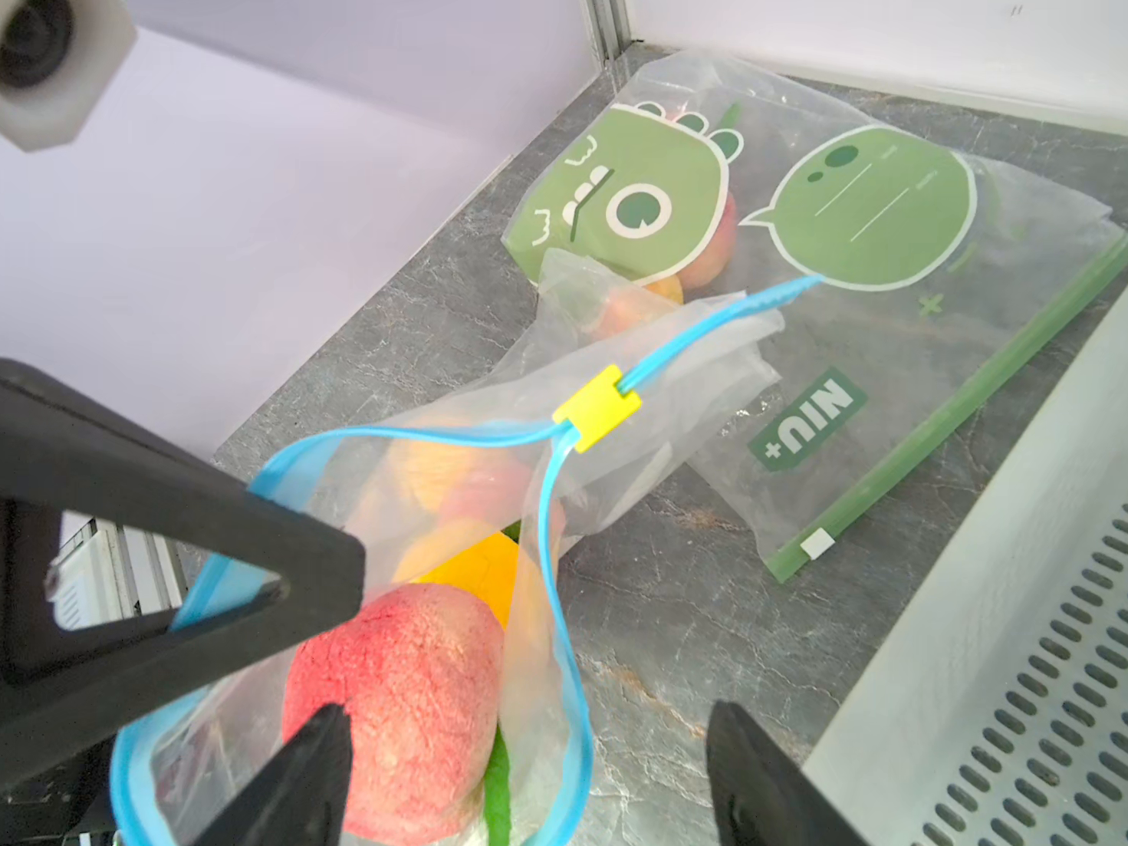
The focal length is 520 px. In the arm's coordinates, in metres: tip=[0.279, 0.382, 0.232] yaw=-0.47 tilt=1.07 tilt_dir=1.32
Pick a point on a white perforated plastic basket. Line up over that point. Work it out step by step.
White perforated plastic basket: at (1034, 755)
Going straight down, the gripper lands at: (680, 775)
Gap right in the image ≈ 0.150 m
Gap up in the image ≈ 0.005 m
Image right, in the arm's axes = (cos(yaw), sin(yaw)) = (cos(-0.47), sin(-0.47)) = (0.892, -0.453)
Image up, in the arm's axes = (-sin(yaw), cos(yaw)) = (0.453, 0.892)
Move = gap right × image right + gap up × image up = 0.150 × (0.892, -0.453) + 0.005 × (0.453, 0.892) = (0.136, -0.063) m
Goal = tip + move = (0.279, 0.382) + (0.136, -0.063) = (0.415, 0.319) m
Distance to move = √(0.136² + (-0.063)²) = 0.150 m
Already lined up (within 0.02 m)? 0.150 ≥ 0.02, so no
